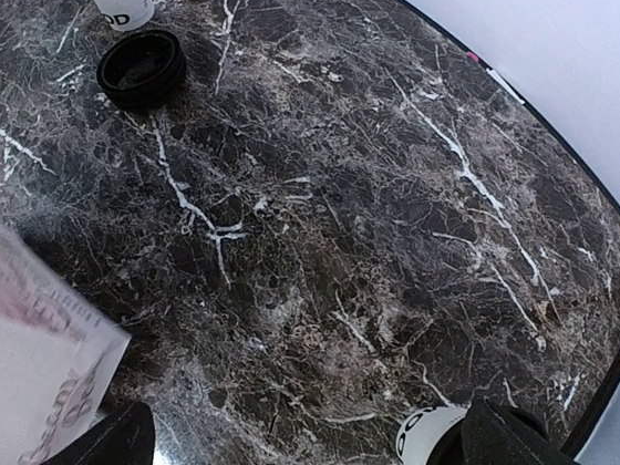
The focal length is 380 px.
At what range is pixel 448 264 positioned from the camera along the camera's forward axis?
0.332m

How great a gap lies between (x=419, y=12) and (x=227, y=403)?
0.512 metres

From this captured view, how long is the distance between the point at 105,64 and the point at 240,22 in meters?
0.166

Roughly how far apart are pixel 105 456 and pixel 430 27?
51.5 cm

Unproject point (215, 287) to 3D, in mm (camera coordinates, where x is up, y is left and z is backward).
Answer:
(-46, 79, -309)

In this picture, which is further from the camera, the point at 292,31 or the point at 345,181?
the point at 292,31

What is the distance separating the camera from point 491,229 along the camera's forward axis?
34.5 cm

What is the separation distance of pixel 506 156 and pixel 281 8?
31.6 cm

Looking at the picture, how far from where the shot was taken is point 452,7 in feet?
1.347

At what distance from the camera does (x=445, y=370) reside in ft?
0.995

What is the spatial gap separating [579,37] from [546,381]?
0.366 m

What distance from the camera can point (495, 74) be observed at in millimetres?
429

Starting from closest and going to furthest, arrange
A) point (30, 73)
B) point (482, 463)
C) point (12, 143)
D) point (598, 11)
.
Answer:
point (482, 463) → point (598, 11) → point (12, 143) → point (30, 73)

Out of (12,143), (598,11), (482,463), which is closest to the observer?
(482,463)

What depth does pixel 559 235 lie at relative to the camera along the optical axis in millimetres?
352

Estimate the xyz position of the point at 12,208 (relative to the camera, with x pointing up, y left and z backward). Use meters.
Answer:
(0.025, 0.309, -0.310)

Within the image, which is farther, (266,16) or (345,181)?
(266,16)

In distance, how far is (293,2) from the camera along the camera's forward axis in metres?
0.414

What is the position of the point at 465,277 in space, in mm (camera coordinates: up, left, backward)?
(-41, -144, -329)

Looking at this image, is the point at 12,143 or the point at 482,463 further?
the point at 12,143

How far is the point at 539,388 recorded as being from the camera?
0.995 feet

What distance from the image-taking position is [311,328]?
1.003 ft

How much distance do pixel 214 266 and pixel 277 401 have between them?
0.408ft
